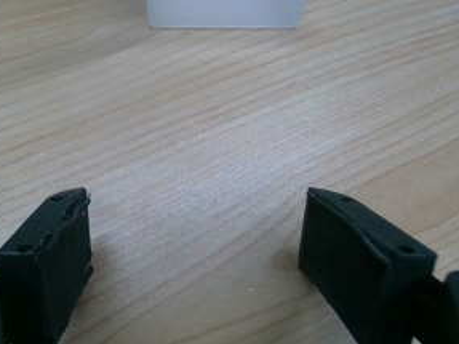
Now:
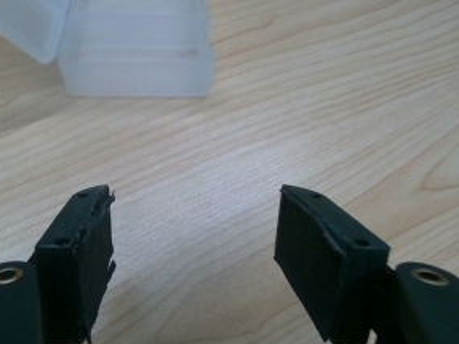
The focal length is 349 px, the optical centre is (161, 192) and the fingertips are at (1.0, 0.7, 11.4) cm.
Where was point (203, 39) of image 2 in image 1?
out of view
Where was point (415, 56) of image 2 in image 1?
out of view
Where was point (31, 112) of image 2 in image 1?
[112, 43]
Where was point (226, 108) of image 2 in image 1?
[318, 39]
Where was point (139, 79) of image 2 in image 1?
[227, 8]
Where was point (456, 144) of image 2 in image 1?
out of view
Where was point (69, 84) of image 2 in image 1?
[152, 16]
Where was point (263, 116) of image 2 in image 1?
[359, 47]
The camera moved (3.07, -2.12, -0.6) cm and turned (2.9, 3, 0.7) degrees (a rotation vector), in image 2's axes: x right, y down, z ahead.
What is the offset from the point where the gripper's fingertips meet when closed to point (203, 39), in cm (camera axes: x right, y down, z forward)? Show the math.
Same point in image 1: out of view, so can't triangulate
Estimated depth ≈ 19.8 cm
Right of the camera = (x - centre x) * depth / focal length = (203 - 161) * 19.8 / 349 = 2.4 cm
Down from the camera = (y - centre y) * depth / focal length = (39 - 192) * 19.8 / 349 = -8.7 cm
From the fingertips = (right, down, depth) - fingertips = (2.4, -8.7, 19.8) - (1.0, 0.7, 11.4) = (1.4, -9.4, 8.4) cm
If I closed now, would that point be between the fingertips? no
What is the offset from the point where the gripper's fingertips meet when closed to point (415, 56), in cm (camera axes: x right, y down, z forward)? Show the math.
Same point in image 1: out of view, so can't triangulate
Estimated depth ≈ 19.8 cm
Right of the camera ≈ 14.6 cm
Down from the camera ≈ -7.8 cm
From the fingertips = (right, down, depth) - fingertips = (14.6, -7.8, 19.8) - (1.0, 0.7, 11.4) = (13.6, -8.5, 8.4) cm
If I closed now, would that point be between the fingertips? no
